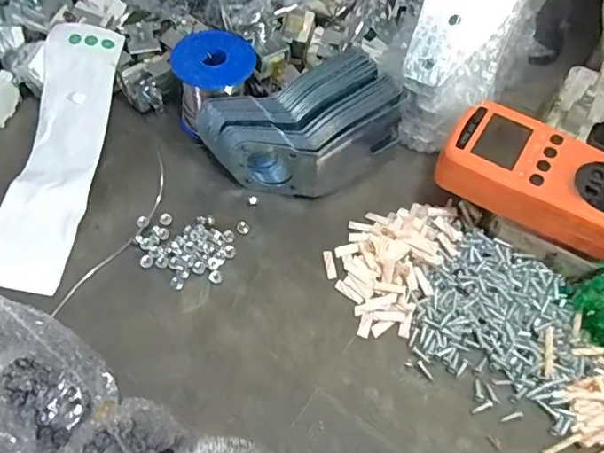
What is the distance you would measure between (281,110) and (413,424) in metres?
0.225

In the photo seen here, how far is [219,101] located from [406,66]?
139 millimetres

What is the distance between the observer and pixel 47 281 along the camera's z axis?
335mm

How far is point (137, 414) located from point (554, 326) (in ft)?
0.871

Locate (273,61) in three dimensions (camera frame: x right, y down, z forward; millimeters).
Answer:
(-23, -129, 404)

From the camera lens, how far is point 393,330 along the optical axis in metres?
0.342

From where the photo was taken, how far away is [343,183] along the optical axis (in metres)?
0.402

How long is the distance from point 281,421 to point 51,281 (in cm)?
17.9

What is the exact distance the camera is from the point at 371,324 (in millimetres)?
342

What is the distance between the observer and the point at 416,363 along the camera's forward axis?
33.2 centimetres

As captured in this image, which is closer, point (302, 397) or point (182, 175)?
point (302, 397)

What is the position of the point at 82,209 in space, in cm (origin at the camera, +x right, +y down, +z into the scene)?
(-16.1, -1.2, 36.3)

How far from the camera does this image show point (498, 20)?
367mm

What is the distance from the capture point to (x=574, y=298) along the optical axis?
352 mm

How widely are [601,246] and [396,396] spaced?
15.8 cm

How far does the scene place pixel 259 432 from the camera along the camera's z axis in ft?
1.006

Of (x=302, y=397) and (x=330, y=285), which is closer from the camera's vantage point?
(x=302, y=397)

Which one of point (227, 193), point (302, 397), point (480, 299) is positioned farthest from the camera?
point (227, 193)

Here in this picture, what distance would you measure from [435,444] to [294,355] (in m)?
0.098

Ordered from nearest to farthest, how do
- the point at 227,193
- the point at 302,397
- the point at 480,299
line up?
the point at 302,397 → the point at 480,299 → the point at 227,193

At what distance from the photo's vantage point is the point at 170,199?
379 mm

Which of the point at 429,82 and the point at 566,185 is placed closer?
the point at 566,185

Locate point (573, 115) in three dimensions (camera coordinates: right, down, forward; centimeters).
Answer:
(19.9, -8.2, 39.7)
